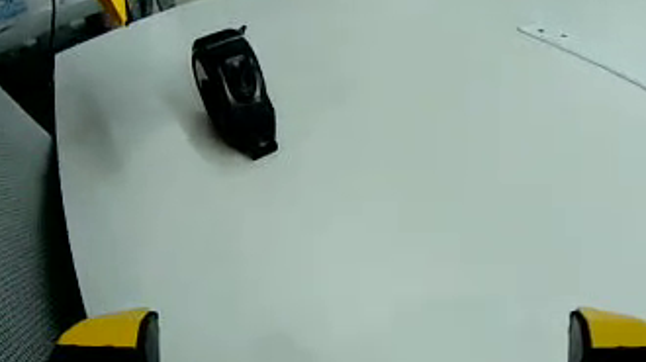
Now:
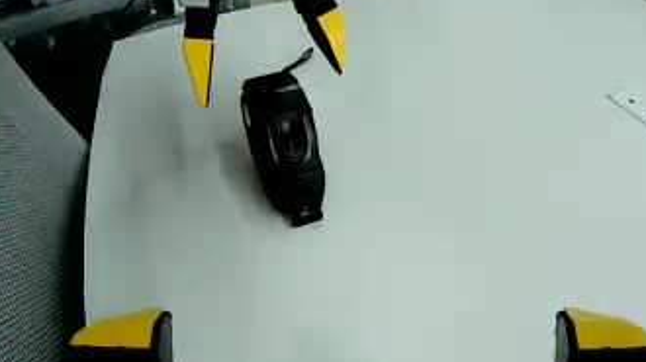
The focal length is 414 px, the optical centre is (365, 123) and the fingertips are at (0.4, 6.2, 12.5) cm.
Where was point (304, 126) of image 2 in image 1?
[252, 66]
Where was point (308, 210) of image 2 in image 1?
[265, 141]
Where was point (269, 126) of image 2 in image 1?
[221, 70]
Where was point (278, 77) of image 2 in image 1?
[223, 33]
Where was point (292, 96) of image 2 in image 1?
[238, 44]
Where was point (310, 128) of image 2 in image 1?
[257, 70]
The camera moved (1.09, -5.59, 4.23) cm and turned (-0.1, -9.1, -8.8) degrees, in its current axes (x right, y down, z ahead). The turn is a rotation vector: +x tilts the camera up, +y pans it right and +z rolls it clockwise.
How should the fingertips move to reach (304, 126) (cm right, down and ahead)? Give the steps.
In image 1: (252, 66)
Lens distortion: small
Corrected for the turn = (252, 66) rotated by (0.1, 9.1, 8.8) degrees = (330, 56)
Parallax in y = 56 − 126 = -70 px
Pixels from centre = 56 − 123 = -67 px
Depth = (focal length × move down − pixels from centre × move ahead) ÷ parallax = (414 × (-5.59) − (-67) × 4.23) ÷ (-70) = (-2314.26 − (-283.41)) ÷ (-70) = -2030.85 ÷ (-70) = 29.0 cm
Right of the camera = (x − centre x) × depth ÷ focal length = (304 − 365) × 29.0 ÷ 414 = -4.3 cm
Down from the camera = (y − centre y) × depth ÷ focal length = (126 − 123) × 29.0 ÷ 414 = 0.2 cm
Offset = (right, down, depth) − fingertips = (-4.3, 0.2, 29.0) − (0.4, 6.2, 12.5) = (-4.7, -6.0, 16.5) cm
Between the fingers? no
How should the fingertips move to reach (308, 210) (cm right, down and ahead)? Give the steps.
In image 1: (265, 141)
Lens distortion: small
Corrected for the turn = (265, 141) rotated by (0.1, 9.1, 8.8) degrees = (331, 130)
Parallax in y = 130 − 210 = -80 px
Pixels from centre = 130 − 123 = 7 px
Depth = (focal length × move down − pixels from centre × move ahead) ÷ parallax = (414 × (-5.59) − 7 × 4.23) ÷ (-80) = (-2314.26 − 29.61) ÷ (-80) = -2343.87 ÷ (-80) = 29.3 cm
Right of the camera ≈ -4.1 cm
Down from the camera ≈ 6.3 cm
Offset = (right, down, depth) − fingertips = (-4.1, 6.3, 29.3) − (0.4, 6.2, 12.5) = (-4.5, 0.1, 16.8) cm
Between the fingers? no
